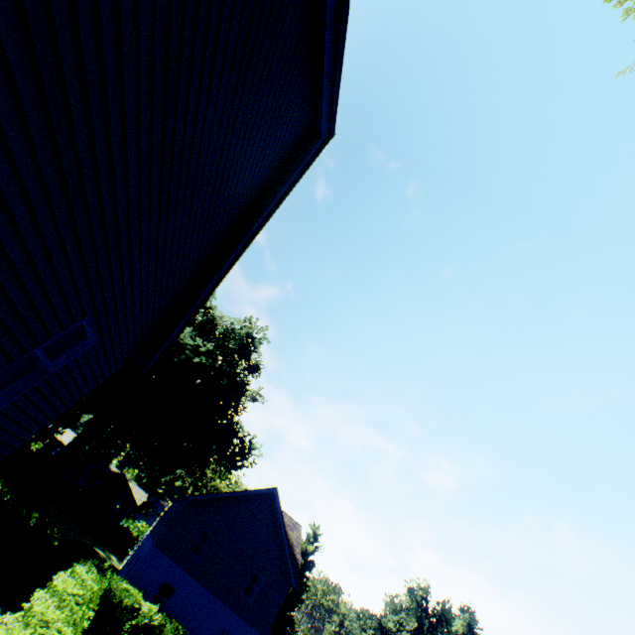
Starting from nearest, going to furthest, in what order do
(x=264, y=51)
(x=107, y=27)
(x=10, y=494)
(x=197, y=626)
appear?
1. (x=107, y=27)
2. (x=264, y=51)
3. (x=10, y=494)
4. (x=197, y=626)

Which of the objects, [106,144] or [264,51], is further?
[264,51]

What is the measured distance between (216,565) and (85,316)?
2571 cm

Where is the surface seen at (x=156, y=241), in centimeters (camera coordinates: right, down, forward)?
(-251, -118, 495)

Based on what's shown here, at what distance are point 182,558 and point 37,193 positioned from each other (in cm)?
2737

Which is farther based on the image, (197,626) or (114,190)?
(197,626)

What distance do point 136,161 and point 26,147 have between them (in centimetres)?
111

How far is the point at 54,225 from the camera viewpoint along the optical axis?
323 centimetres

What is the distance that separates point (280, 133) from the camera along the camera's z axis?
5742 millimetres

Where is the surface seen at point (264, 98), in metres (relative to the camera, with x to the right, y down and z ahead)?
(-0.77, -3.18, 4.61)

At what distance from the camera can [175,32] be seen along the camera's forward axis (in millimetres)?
2830

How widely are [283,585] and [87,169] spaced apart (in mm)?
30181

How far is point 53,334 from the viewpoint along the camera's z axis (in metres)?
4.49

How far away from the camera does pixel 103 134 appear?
2965 millimetres

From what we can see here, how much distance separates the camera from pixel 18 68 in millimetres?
2131

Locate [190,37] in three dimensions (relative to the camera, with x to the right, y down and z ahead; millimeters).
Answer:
(-1197, -2631, 2980)

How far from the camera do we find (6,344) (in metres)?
3.88

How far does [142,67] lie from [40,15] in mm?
863

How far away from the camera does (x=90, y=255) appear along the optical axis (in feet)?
13.0

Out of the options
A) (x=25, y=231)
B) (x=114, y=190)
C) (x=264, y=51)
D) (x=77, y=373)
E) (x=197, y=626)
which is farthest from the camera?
(x=197, y=626)

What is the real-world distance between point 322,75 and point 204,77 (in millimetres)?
2028

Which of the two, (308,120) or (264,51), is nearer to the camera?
(264,51)

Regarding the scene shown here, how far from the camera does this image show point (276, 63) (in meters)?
4.26
